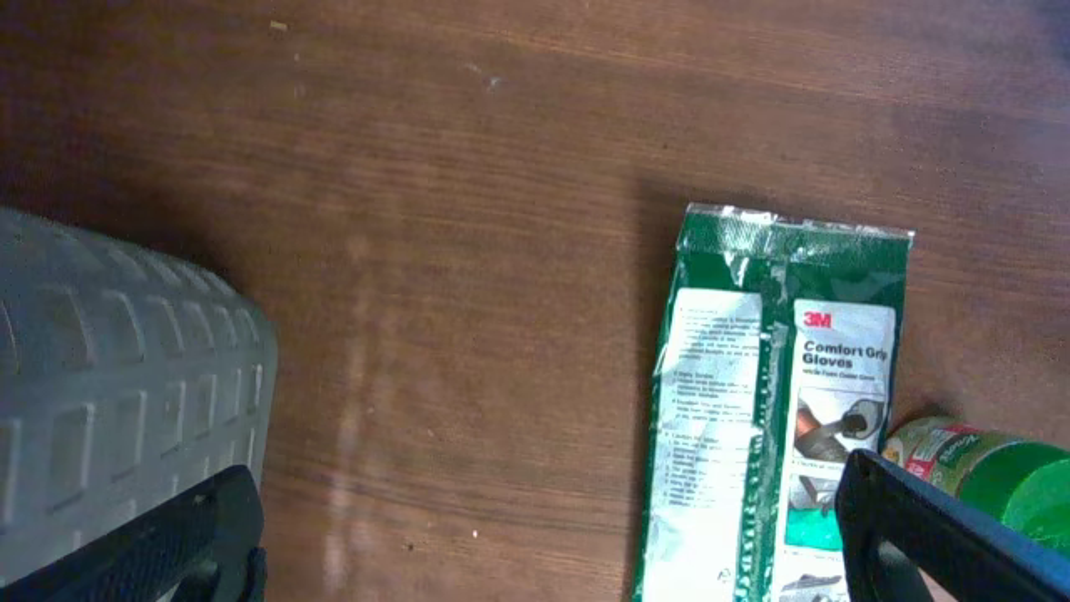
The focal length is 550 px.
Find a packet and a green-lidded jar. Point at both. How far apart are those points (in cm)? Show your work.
Packet: pixel (778, 341), depth ≈ 29.3 cm
Green-lidded jar: pixel (1000, 470), depth ≈ 23.1 cm
Gap across the image ≈ 8.6 cm
Depth gap = 29.3 − 23.1 = 6.2 cm
Total distance = √(gap across the image² + depth gap²) = √(8.6² + 6.2²) = 10.6 cm
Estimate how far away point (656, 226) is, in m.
0.308
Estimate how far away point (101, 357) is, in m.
0.152
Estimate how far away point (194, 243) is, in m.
0.309
